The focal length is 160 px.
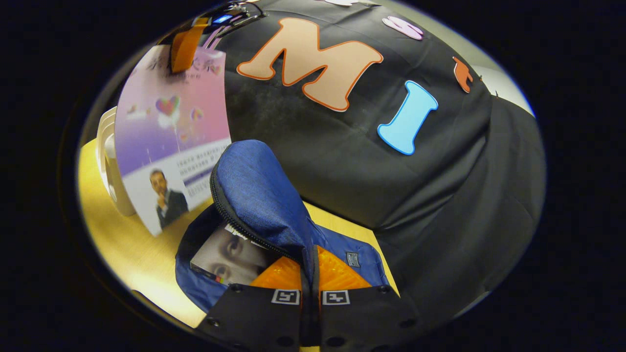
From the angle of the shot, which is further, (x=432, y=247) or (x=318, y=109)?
(x=432, y=247)

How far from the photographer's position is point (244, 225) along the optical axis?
99 mm

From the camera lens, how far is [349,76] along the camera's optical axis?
1.165ft

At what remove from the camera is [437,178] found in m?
0.52

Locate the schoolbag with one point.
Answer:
[254, 195]

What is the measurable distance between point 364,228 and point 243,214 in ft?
2.01

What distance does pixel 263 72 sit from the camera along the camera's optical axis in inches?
13.21

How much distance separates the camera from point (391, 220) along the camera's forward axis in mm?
605

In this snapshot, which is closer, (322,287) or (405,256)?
(322,287)

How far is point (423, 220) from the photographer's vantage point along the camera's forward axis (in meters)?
0.62

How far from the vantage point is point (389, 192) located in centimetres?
53.8

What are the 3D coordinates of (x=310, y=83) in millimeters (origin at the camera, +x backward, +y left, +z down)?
(-369, 11, -316)

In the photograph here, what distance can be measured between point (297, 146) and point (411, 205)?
0.54 meters

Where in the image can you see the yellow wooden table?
[127,244]

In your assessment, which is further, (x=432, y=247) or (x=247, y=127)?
(x=432, y=247)

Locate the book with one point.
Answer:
(175,124)

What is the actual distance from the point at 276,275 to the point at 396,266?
38.93 inches

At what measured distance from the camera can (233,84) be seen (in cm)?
35.8

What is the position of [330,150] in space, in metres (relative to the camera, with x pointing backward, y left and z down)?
(-0.471, -0.050, -0.103)

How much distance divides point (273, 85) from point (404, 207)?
2.307ft
